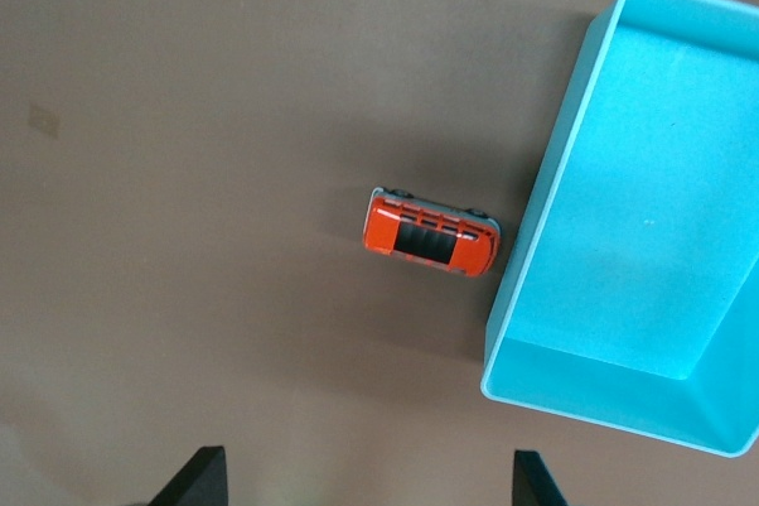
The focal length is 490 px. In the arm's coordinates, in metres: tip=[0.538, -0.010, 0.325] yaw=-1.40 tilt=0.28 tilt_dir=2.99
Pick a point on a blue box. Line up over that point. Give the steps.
Blue box: pixel (648, 314)
Spot straight below the gripper: (419, 233)
Error right in the picture ~ 0.225 m
Error up in the picture ~ -0.095 m
Picture right, in the arm's axes = (cos(yaw), sin(yaw)) = (cos(-1.40), sin(-1.40)) = (0.170, -0.985)
Picture up, in the arm's axes = (-sin(yaw), cos(yaw)) = (0.985, 0.170)
Move = error right * picture right + error up * picture up = 0.225 * (0.170, -0.985) + (-0.095) * (0.985, 0.170) = (-0.055, -0.238) m
Target = tip + move = (0.538, -0.010) + (-0.055, -0.238) = (0.483, -0.248) m
Length of the move = sqrt((-0.055)**2 + (-0.238)**2) = 0.244 m
Already lined up (within 0.02 m)? 0.244 >= 0.02, so no
